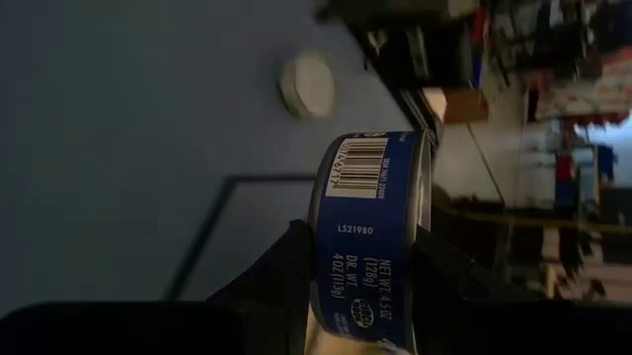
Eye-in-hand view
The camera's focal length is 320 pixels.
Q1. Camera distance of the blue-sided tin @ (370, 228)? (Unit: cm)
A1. The depth is 8.8 centimetres.

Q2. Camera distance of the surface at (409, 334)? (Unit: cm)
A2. The depth is 8.8 centimetres.

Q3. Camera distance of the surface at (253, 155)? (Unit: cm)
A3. The depth is 38.4 centimetres.

